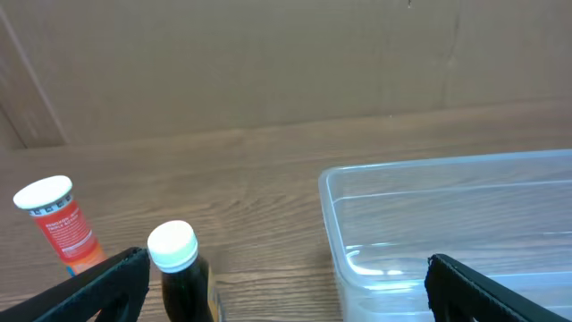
<question>Tell me the sideways distance I'd have to cover to line up with the white cap @ (42, 192).
A. right: 173 mm
B. left: 173 mm</question>
<answer>B.</answer>
<question>Work out how far the gripper fingertips are from the container @ (475, 208).
A. 282 mm
B. 131 mm</question>
<answer>A.</answer>
<question>What is the depth value of the white cap @ (42, 192)?
A. 319 mm
B. 204 mm
C. 499 mm
D. 779 mm</question>
<answer>B.</answer>
